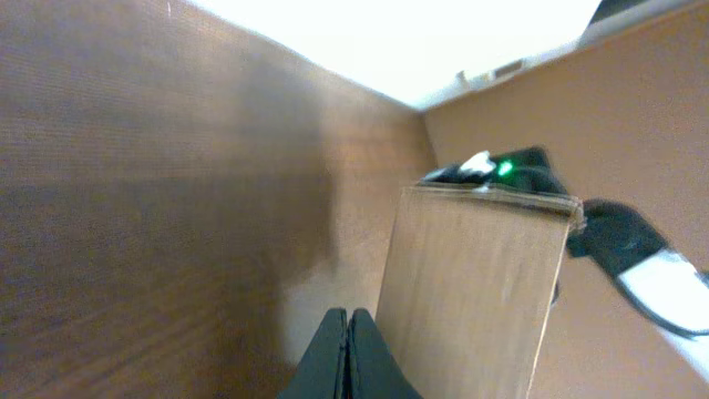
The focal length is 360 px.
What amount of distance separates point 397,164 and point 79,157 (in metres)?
0.501

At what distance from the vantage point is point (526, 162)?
368 millimetres

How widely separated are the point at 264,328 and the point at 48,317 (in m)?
0.129

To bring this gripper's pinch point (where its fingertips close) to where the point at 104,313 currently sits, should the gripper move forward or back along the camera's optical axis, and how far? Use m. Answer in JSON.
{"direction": "forward", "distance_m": 0.073}

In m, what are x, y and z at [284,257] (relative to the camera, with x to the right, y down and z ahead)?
(-0.058, 0.046, 0.294)

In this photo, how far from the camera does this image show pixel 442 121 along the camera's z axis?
91.7 cm

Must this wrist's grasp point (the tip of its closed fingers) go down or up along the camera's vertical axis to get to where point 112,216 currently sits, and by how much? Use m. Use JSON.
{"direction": "up", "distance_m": 0.026}

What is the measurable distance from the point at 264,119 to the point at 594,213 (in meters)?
0.321

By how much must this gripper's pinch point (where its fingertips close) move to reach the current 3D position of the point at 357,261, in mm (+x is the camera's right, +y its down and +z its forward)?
(3, 33, 307)

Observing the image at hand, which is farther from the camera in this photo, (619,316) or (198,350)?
(619,316)

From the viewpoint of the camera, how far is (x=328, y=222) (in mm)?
373

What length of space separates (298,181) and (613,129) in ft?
2.474

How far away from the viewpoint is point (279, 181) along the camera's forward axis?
1.048ft

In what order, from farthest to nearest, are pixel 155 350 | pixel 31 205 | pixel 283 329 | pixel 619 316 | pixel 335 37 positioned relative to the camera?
pixel 619 316
pixel 335 37
pixel 283 329
pixel 155 350
pixel 31 205

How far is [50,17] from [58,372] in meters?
0.175

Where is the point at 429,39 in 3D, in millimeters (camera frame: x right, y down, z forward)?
(105, -229, 507)

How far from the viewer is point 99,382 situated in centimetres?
15.9

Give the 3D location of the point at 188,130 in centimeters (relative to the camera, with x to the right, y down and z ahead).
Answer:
(-11.4, -4.8, 24.5)

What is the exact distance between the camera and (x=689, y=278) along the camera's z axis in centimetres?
31.4

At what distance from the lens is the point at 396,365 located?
63mm

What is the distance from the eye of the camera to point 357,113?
53.1cm

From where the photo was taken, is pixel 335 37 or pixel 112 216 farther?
pixel 335 37

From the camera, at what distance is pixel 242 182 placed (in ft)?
0.905

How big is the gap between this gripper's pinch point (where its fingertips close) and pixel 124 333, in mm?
140

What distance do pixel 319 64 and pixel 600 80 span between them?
0.655 meters

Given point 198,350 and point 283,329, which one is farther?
point 283,329

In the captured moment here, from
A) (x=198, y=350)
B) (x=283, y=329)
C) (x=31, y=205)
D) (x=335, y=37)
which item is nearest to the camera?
(x=31, y=205)
